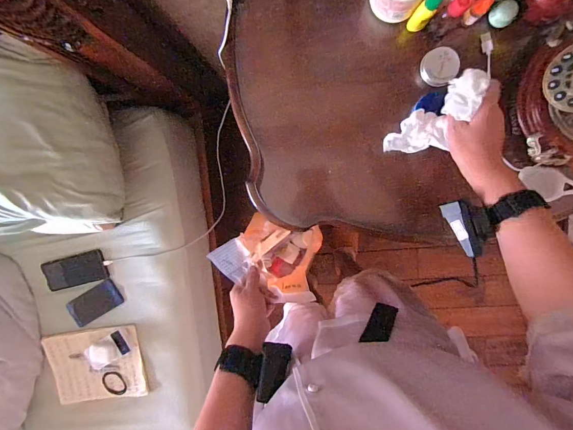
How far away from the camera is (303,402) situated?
28.9cm

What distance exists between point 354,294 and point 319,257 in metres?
0.61

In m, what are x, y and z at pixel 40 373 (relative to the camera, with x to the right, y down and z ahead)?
(-0.603, 0.389, 0.778)

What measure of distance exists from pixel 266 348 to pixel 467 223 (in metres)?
0.31

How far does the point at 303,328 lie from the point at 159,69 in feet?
2.12

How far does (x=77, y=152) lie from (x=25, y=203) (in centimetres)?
12.9

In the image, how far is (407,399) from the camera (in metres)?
0.26

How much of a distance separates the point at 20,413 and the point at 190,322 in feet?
1.51

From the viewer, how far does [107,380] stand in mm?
781

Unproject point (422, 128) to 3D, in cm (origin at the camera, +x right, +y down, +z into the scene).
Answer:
(19.2, -12.2, 46.0)

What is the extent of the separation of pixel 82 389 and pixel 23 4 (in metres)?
0.82

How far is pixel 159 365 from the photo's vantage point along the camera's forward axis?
0.77 meters

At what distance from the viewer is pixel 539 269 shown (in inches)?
13.71

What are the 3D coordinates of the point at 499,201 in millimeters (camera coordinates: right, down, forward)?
(249, -15, 382)

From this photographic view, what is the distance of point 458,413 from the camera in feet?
0.77

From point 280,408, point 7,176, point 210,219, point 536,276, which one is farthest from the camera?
point 210,219

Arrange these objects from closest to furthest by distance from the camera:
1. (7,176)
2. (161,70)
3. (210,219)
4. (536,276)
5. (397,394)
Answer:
(397,394), (536,276), (7,176), (161,70), (210,219)

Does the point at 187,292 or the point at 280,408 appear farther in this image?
the point at 187,292

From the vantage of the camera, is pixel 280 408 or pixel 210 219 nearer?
pixel 280 408

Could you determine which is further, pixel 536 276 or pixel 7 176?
pixel 7 176

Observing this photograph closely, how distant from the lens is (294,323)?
1.996ft

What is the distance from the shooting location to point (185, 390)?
0.75 metres

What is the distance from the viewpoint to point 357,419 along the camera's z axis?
25.9 cm
